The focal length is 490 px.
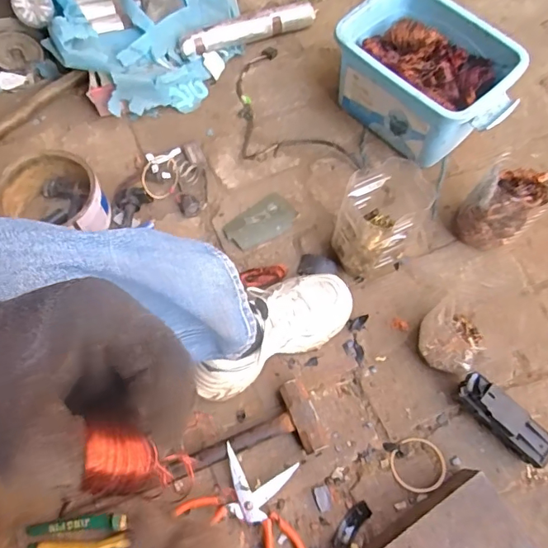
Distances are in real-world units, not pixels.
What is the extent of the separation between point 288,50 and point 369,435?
2.327 feet

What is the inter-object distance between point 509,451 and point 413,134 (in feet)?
1.61

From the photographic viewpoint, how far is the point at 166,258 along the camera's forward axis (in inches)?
17.22

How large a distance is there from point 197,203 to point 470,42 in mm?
502

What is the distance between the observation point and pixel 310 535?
2.093ft

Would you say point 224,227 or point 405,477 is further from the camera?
point 224,227

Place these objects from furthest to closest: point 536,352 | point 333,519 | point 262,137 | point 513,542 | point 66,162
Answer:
point 262,137, point 66,162, point 536,352, point 333,519, point 513,542

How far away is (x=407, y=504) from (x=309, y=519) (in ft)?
0.43

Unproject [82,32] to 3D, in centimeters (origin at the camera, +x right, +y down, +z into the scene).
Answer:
(-32.5, -40.9, 83.3)

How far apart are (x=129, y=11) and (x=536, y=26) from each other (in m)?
0.76

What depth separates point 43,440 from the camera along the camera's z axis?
0.15 meters

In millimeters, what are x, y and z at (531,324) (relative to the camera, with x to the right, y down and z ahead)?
(383, 76, 743)

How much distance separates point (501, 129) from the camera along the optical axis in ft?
2.83

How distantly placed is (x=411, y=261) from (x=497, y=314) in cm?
14.7

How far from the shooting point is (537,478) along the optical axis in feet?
2.20

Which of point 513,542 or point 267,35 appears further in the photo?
point 267,35

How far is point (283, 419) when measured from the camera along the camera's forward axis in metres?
0.67

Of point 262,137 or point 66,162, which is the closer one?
point 66,162

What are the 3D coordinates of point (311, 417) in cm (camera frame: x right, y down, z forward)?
(5.1, 19.5, 66.7)

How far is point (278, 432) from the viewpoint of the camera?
666 mm

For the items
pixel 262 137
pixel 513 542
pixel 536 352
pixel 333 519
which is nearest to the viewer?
pixel 513 542

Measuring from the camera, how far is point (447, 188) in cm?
84.0

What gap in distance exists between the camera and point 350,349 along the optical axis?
2.402 ft
